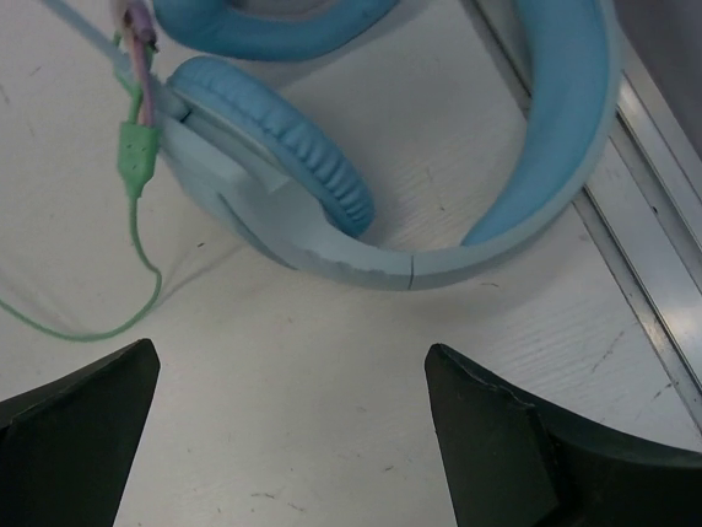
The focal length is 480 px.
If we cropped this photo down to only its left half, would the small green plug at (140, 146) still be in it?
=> Yes.
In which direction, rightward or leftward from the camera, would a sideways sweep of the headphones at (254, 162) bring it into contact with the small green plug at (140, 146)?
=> Leftward.
